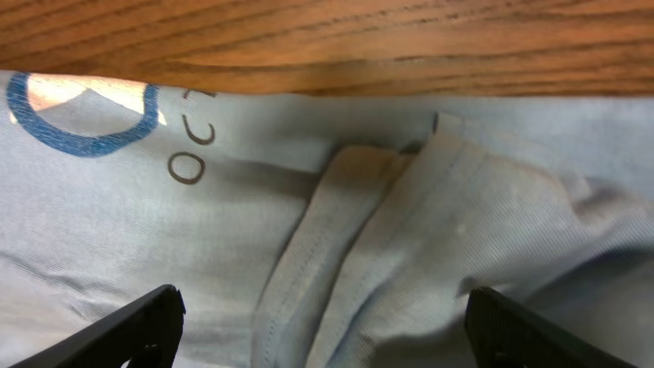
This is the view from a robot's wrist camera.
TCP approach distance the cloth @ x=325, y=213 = 4.1 centimeters
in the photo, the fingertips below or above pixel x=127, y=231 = below
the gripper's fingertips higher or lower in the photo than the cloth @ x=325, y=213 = lower
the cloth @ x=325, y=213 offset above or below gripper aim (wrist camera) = up 0.7 centimeters
